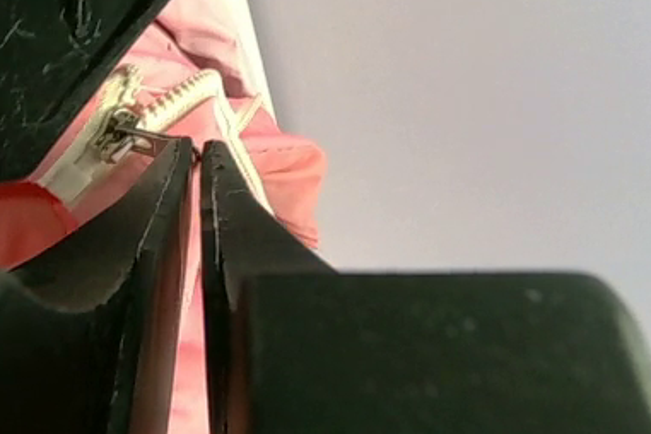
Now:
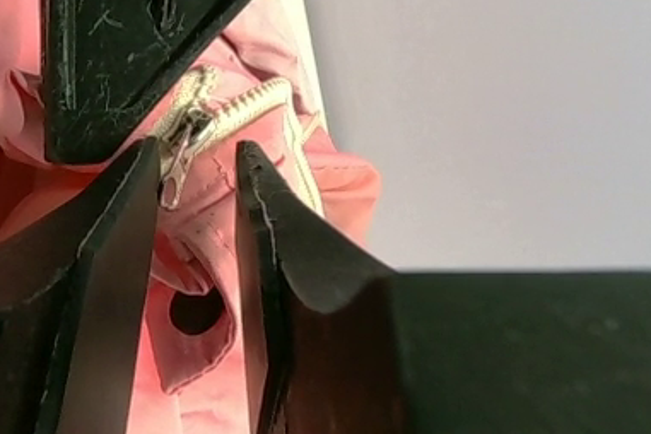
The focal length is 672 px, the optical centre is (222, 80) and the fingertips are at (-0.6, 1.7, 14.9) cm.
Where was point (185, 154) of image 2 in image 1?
[113, 158]
